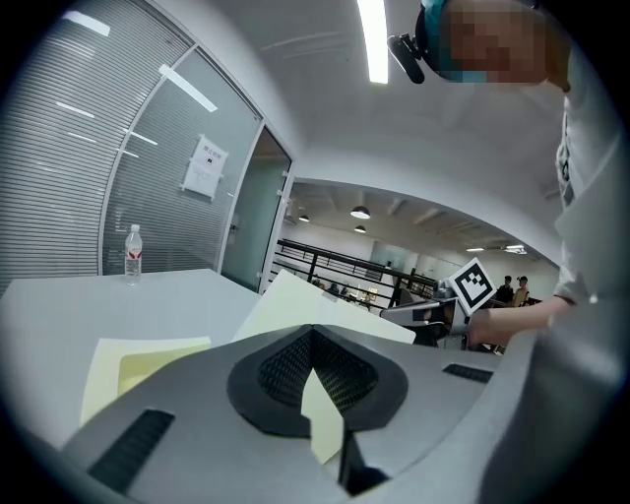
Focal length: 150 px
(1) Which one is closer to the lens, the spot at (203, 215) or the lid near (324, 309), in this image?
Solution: lid near (324, 309)
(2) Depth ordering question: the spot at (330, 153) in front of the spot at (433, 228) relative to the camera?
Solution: Yes.
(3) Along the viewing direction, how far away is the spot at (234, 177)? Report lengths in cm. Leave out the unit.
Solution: 129
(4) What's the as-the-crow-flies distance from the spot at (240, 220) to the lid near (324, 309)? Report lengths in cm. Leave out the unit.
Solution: 246
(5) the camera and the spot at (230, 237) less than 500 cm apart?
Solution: Yes.
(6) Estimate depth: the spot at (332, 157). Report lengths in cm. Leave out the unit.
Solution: 212
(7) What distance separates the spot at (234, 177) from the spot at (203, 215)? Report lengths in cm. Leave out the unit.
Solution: 49
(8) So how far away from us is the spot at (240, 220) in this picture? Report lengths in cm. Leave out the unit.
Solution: 230
